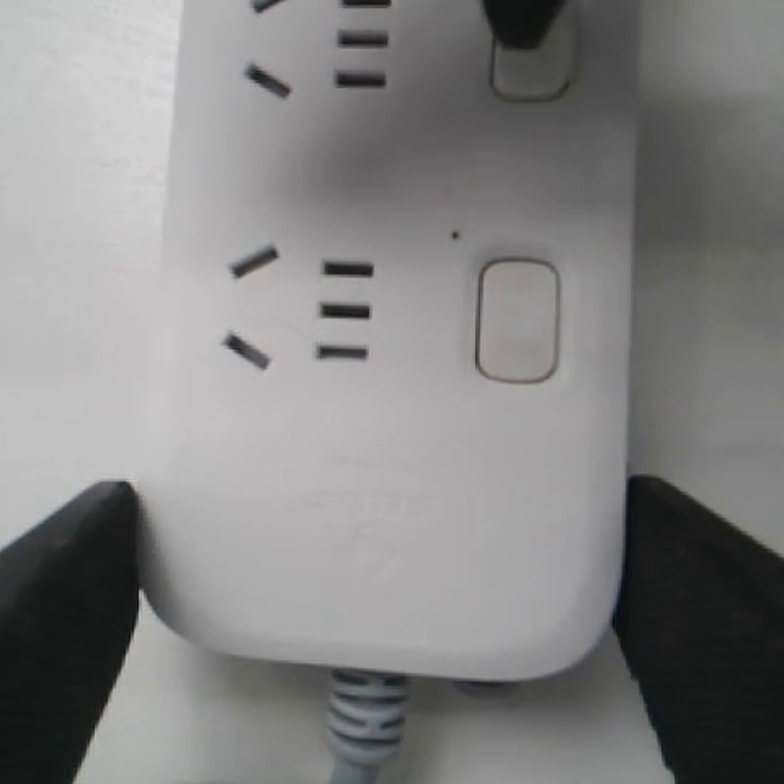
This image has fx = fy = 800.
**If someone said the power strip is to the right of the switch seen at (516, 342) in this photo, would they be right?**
no

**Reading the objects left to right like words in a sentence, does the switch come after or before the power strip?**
after

